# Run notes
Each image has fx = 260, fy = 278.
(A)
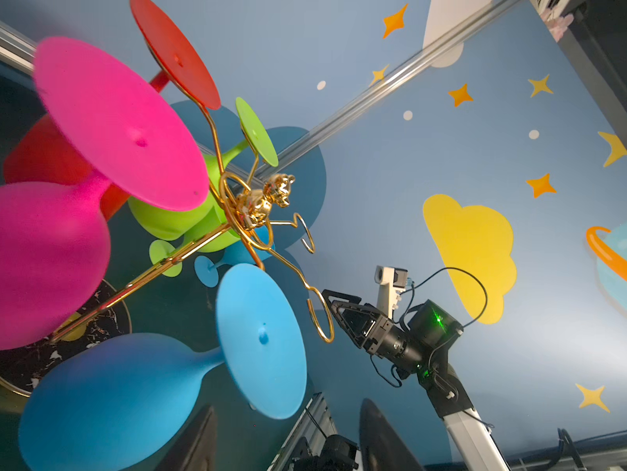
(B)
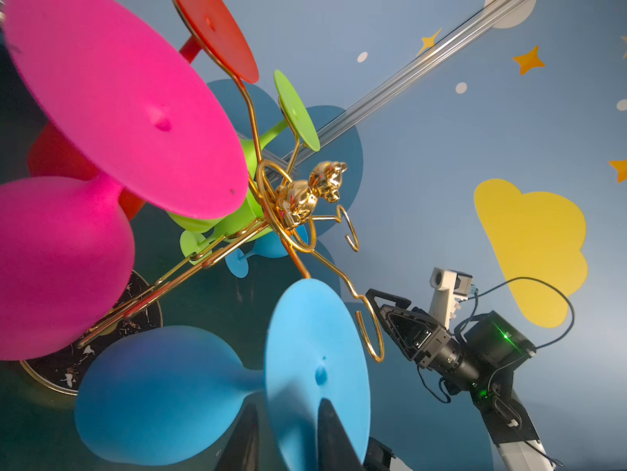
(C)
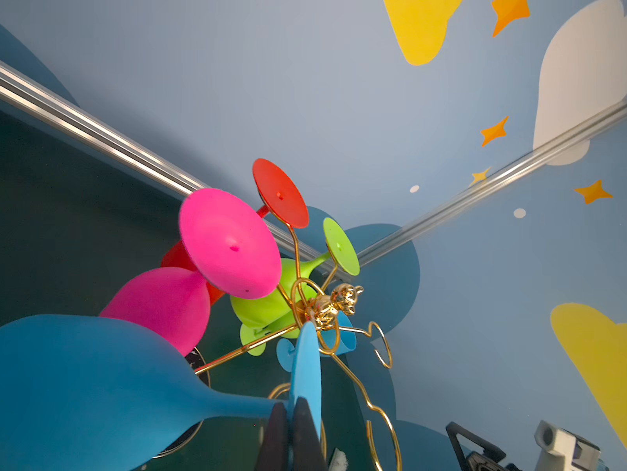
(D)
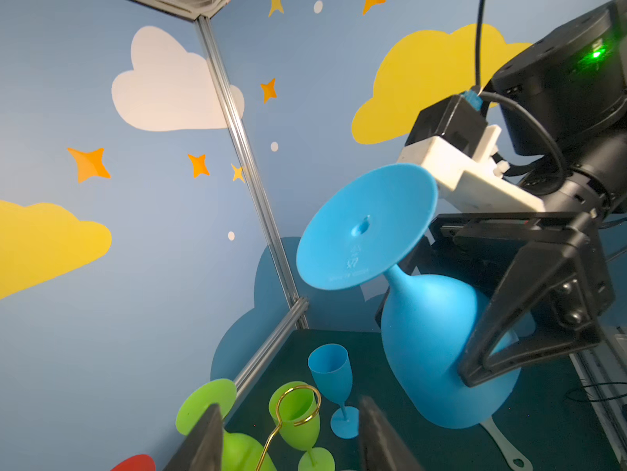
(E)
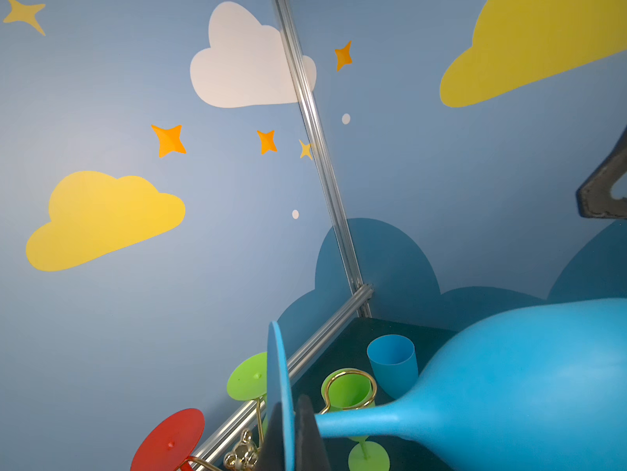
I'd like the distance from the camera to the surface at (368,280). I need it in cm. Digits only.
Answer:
90.1
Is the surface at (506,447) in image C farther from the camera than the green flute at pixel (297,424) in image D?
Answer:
yes
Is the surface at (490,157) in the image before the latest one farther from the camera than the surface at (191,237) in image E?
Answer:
no
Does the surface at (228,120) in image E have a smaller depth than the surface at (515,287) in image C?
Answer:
yes
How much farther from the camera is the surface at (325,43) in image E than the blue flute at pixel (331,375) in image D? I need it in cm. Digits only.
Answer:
24.4
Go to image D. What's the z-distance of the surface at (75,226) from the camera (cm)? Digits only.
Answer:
41.5
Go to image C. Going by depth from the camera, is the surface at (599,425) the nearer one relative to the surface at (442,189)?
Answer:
yes
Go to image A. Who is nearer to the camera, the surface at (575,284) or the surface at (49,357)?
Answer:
surface at (49,357)
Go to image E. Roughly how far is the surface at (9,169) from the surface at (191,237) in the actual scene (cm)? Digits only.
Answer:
27.2
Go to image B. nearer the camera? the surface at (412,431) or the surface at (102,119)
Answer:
surface at (102,119)
